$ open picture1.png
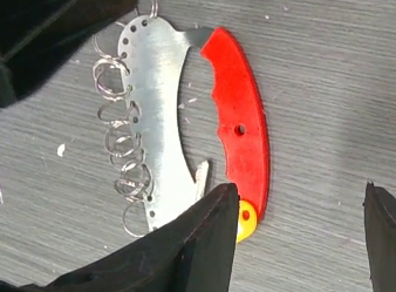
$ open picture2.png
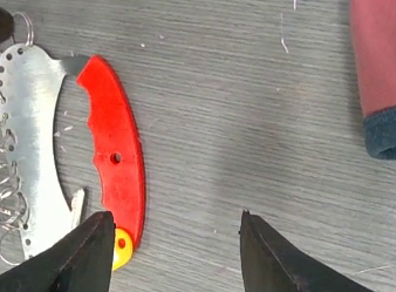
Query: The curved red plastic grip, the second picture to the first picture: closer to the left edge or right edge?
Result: right edge
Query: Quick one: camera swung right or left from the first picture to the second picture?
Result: right
